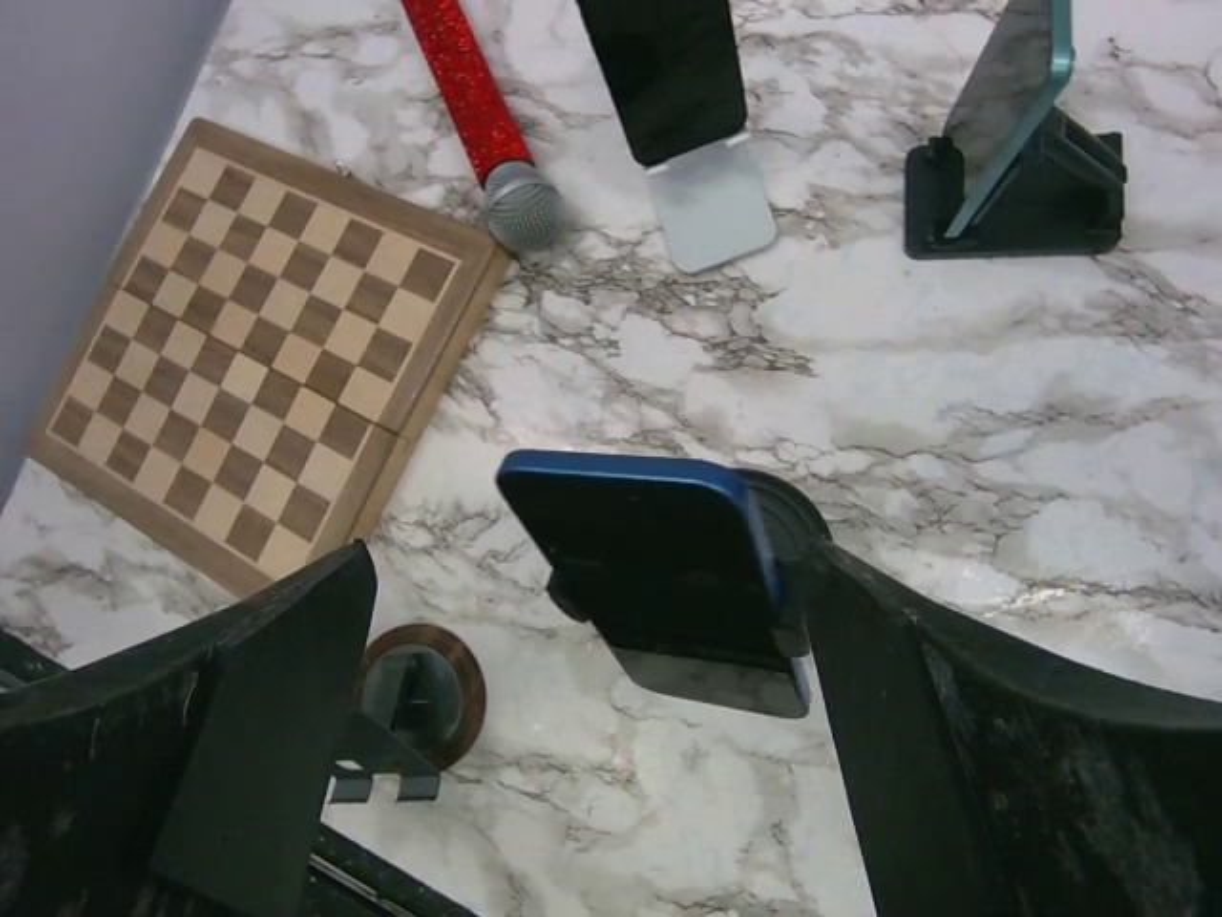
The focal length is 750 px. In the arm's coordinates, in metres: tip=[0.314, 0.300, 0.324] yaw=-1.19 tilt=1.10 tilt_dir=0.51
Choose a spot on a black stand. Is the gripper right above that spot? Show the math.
Black stand: pixel (1058, 201)
Where the gripper would land: (654, 581)
Gap right in the image ~ 0.195 m
Gap up in the image ~ 0.220 m
Image right, in the arm's axes = (cos(yaw), sin(yaw)) = (cos(-1.19), sin(-1.19)) = (0.372, -0.928)
Image up, in the arm's axes = (-sin(yaw), cos(yaw)) = (0.928, 0.372)
Move = gap right * image right + gap up * image up = 0.195 * (0.372, -0.928) + 0.220 * (0.928, 0.372) = (0.277, -0.099) m
Goal = tip + move = (0.314, 0.300) + (0.277, -0.099) = (0.591, 0.201) m
Distance to move = sqrt(0.277**2 + (-0.099)**2) = 0.294 m
Lined up (within 0.02 m)? 0.294 >= 0.02, so no
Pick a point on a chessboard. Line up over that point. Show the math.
Chessboard: pixel (281, 323)
Where the gripper would land: (654, 581)
Gap right in the image ~ -0.302 m
Gap up in the image ~ 0.194 m
Image right, in the arm's axes = (cos(yaw), sin(yaw)) = (cos(-1.19), sin(-1.19)) = (0.372, -0.928)
Image up, in the arm's axes = (-sin(yaw), cos(yaw)) = (0.928, 0.372)
Move = gap right * image right + gap up * image up = -0.302 * (0.372, -0.928) + 0.194 * (0.928, 0.372) = (0.068, 0.352) m
Goal = tip + move = (0.314, 0.300) + (0.068, 0.352) = (0.382, 0.652) m
Distance to move = sqrt(0.068**2 + 0.352**2) = 0.359 m
Lined up to begin with (within 0.02 m)? 0.359 >= 0.02, so no
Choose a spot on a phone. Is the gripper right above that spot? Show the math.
Phone: pixel (669, 56)
Where the gripper would land: (654, 581)
Gap right in the image ~ -0.011 m
Gap up in the image ~ 0.278 m
Image right, in the arm's axes = (cos(yaw), sin(yaw)) = (cos(-1.19), sin(-1.19)) = (0.372, -0.928)
Image up, in the arm's axes = (-sin(yaw), cos(yaw)) = (0.928, 0.372)
Move = gap right * image right + gap up * image up = -0.011 * (0.372, -0.928) + 0.278 * (0.928, 0.372) = (0.254, 0.114) m
Goal = tip + move = (0.314, 0.300) + (0.254, 0.114) = (0.568, 0.414) m
Distance to move = sqrt(0.254**2 + 0.114**2) = 0.278 m
Lined up (within 0.02 m)? 0.278 >= 0.02, so no
